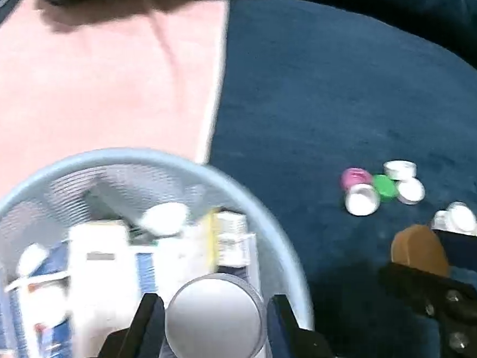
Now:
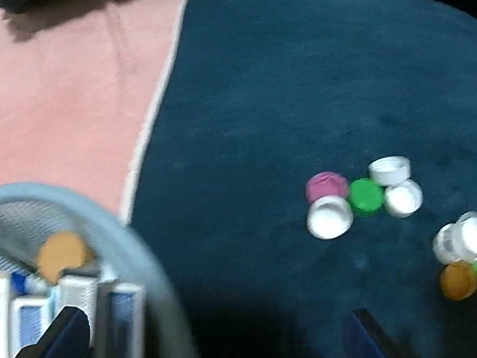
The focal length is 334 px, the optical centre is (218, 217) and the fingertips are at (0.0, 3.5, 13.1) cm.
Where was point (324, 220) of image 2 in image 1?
[358, 202]
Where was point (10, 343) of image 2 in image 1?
[129, 284]
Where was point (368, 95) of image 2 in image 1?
[377, 114]
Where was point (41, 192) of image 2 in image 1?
[149, 157]
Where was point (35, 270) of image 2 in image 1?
[136, 225]
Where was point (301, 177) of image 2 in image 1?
[334, 171]
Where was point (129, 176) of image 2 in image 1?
[199, 159]
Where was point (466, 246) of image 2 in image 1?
[457, 226]
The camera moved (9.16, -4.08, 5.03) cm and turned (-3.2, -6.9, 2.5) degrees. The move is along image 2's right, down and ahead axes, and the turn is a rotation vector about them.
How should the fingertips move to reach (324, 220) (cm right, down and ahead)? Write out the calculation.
In image 1: (358, 202)
Lens distortion: too large to triangulate
Depth: about 23.5 cm
Right of the camera: about 7.7 cm
Down from the camera: about 0.2 cm
From the fingertips = (right, down, depth) - fingertips = (7.7, 0.2, 23.5) - (0.0, 3.5, 13.1) = (7.7, -3.3, 10.4) cm
If I closed now, would that point be between the fingertips? no
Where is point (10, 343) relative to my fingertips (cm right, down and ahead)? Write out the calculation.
In image 1: (129, 284)
Lens distortion: too large to triangulate
Depth: about 15.6 cm
Right of the camera: about -12.1 cm
Down from the camera: about 7.3 cm
From the fingertips = (right, down, depth) - fingertips = (-12.1, 7.3, 15.6) - (0.0, 3.5, 13.1) = (-12.1, 3.8, 2.5) cm
If I closed now, would that point be between the fingertips? no
